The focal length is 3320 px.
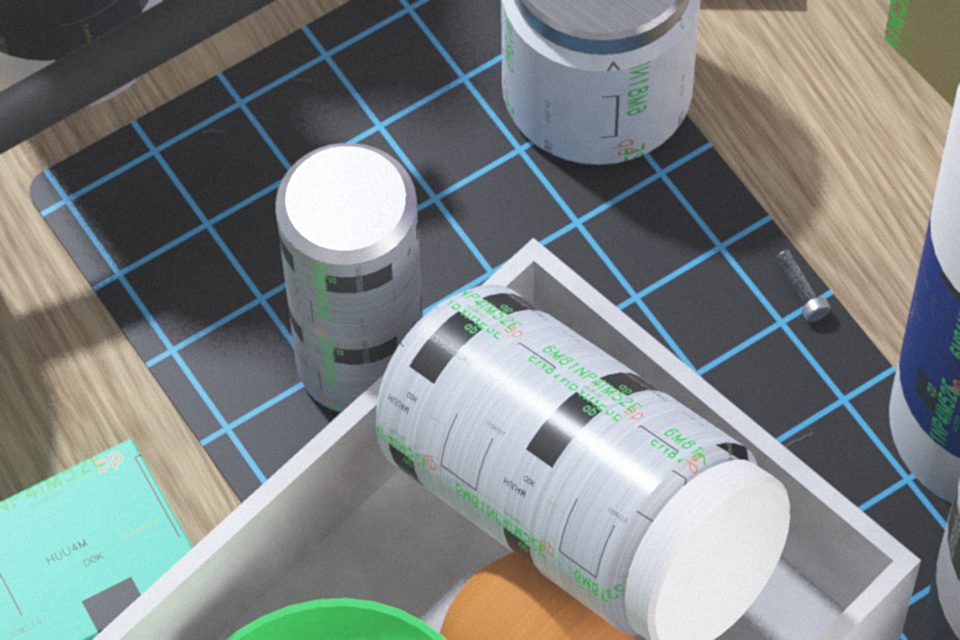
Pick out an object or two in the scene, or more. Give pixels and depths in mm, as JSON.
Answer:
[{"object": "bolt", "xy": [804, 289], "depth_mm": 1370}, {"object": "can", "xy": [348, 266], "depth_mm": 1240}]

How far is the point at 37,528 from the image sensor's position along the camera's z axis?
1303mm

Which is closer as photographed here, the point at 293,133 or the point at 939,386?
the point at 939,386

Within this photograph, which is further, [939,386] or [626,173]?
[626,173]

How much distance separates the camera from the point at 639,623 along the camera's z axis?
1180 millimetres

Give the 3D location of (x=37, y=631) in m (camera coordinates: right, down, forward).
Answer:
(-0.171, 0.120, 1.283)

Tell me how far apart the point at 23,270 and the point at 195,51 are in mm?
128

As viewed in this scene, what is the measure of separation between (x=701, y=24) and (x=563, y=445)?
31.6cm

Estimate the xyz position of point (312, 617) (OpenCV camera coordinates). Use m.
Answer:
(-0.063, 0.113, 1.257)

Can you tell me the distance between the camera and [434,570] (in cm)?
131.8

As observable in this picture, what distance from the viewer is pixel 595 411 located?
3.918 feet

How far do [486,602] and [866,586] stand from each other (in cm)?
15.2

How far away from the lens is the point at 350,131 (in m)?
1.418

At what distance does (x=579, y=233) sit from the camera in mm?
1393

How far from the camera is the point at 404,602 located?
131.1 cm

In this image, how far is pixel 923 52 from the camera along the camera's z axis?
141.5 cm

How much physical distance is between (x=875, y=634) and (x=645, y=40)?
0.256 m

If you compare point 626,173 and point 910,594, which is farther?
point 626,173
